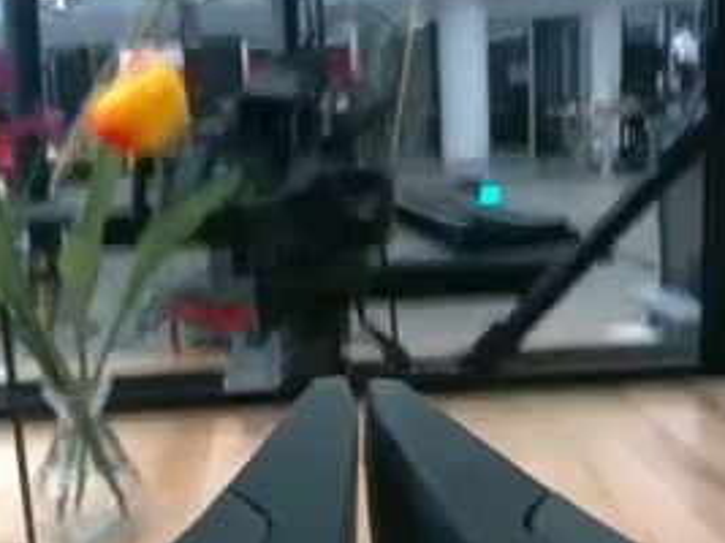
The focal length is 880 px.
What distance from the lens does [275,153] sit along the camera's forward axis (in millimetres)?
621

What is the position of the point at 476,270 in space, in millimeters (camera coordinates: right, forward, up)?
(102, 822, 2)

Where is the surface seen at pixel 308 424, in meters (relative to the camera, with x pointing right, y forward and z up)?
(-0.006, 0.091, -0.016)

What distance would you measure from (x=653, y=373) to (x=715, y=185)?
0.173m

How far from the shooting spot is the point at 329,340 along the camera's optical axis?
29.69 inches

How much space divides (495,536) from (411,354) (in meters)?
0.745

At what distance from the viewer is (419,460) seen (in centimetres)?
8.2

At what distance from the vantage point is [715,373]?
797mm

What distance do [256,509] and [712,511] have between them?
0.571m

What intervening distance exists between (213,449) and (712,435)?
0.380 metres

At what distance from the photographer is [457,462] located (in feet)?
0.267

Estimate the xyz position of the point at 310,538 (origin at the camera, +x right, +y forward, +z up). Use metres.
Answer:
(-0.004, 0.066, -0.020)

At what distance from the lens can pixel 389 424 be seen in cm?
9.1

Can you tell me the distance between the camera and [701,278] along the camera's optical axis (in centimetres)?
79.3

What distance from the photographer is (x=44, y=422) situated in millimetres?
717

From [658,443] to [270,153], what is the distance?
1.178 ft

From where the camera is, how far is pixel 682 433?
27.46 inches
